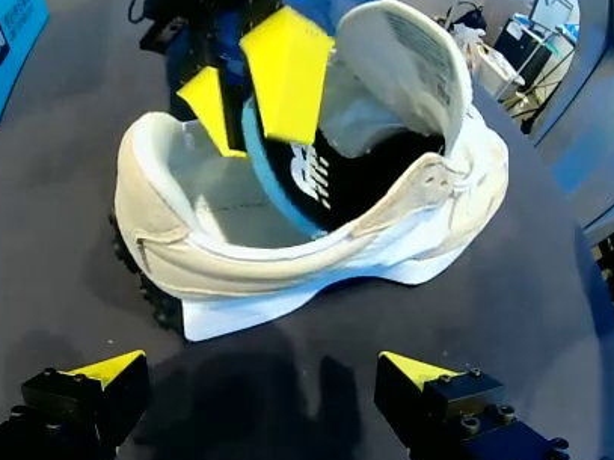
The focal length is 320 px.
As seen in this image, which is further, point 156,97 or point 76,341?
point 156,97

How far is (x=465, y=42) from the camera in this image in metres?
1.76

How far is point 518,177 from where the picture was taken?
0.30 m

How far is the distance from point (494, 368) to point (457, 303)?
0.06 metres

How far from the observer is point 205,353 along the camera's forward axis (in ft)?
0.56

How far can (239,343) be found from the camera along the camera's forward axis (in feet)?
0.59

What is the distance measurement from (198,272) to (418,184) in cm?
9.1

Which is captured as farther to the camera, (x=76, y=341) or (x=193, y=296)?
(x=76, y=341)

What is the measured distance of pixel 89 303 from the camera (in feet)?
0.55

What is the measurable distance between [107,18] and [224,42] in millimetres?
442

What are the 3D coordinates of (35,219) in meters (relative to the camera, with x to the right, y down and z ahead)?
(-0.213, -0.010, 0.185)

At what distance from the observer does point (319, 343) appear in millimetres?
188

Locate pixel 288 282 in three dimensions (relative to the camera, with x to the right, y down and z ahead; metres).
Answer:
(-0.007, 0.022, 0.130)

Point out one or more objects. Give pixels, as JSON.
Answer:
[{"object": "insole", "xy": [335, 177]}]

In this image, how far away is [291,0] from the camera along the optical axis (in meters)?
0.09

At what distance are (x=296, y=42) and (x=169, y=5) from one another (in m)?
0.09

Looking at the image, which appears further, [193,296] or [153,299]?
[153,299]

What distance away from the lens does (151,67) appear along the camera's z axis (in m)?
0.29
